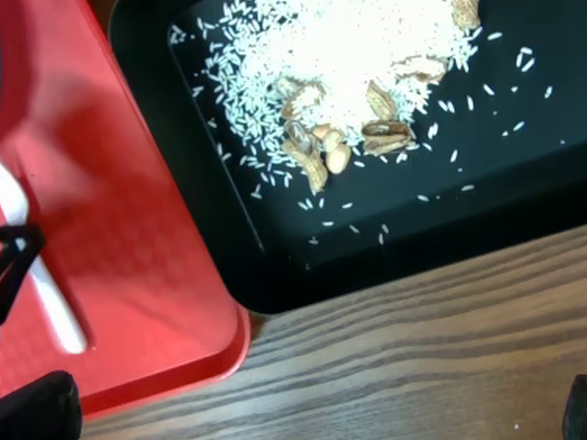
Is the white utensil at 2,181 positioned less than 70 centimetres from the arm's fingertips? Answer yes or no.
Yes
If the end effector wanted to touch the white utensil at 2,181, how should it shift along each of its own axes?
Left: 22.2 centimetres, down: 5.4 centimetres and forward: 25.2 centimetres
